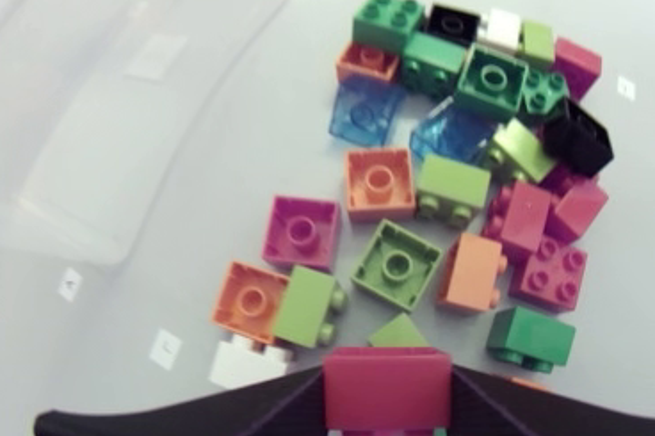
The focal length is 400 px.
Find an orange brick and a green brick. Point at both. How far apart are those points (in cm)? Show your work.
Orange brick: at (477, 262), depth ≈ 17.2 cm
Green brick: at (397, 267), depth ≈ 19.0 cm
Gap in the image plane ≈ 3.4 cm
Depth gap = 19.0 - 17.2 = 1.8 cm
Total distance = √(gap in the image plane² + depth gap²) = √(3.4² + 1.8²) = 3.8 cm
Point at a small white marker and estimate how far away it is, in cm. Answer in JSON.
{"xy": [164, 351], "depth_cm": 18.8}
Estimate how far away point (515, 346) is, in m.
0.17
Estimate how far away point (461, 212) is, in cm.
17.9
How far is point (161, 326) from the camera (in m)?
0.19
